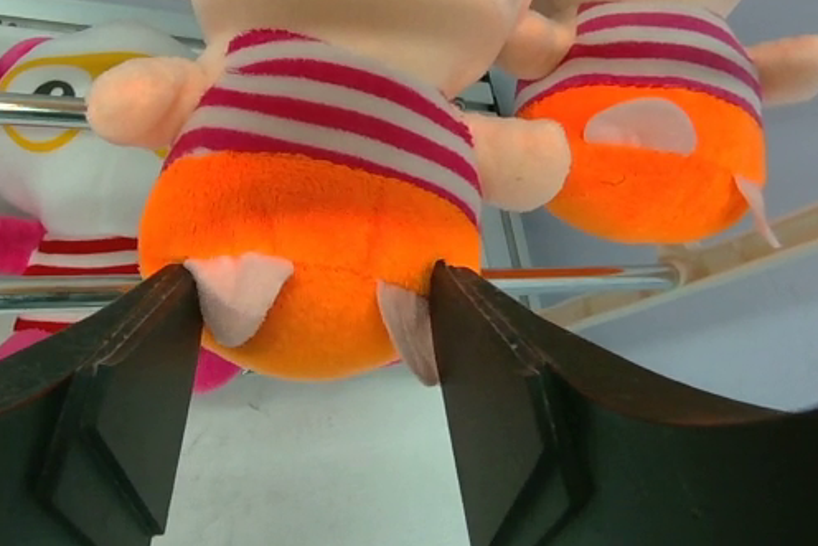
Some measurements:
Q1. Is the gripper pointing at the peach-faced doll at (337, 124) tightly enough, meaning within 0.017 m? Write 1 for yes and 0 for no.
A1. 0

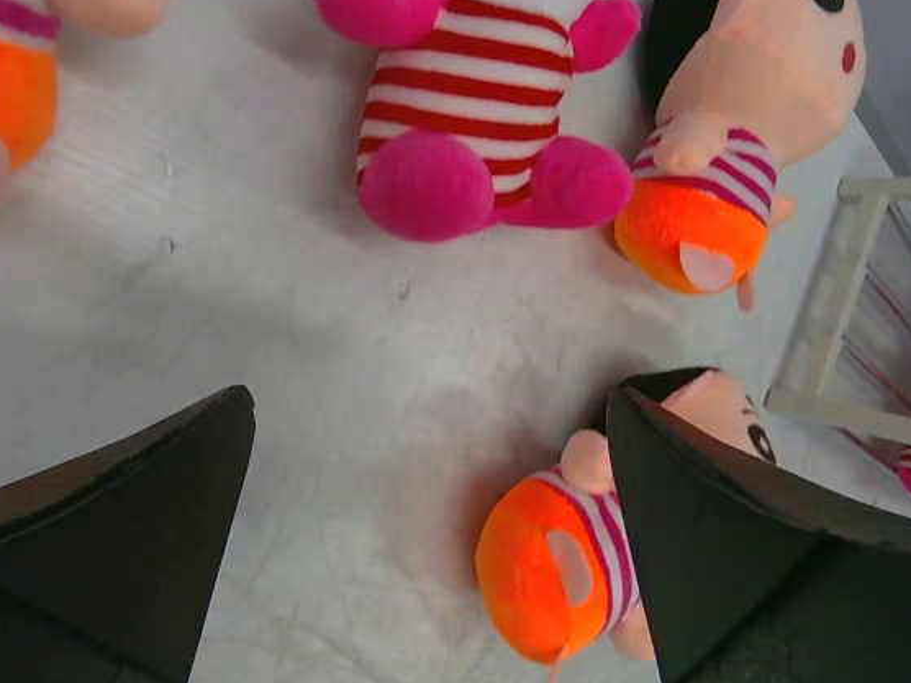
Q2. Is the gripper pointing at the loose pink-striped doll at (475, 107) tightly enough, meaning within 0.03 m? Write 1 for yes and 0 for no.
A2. 1

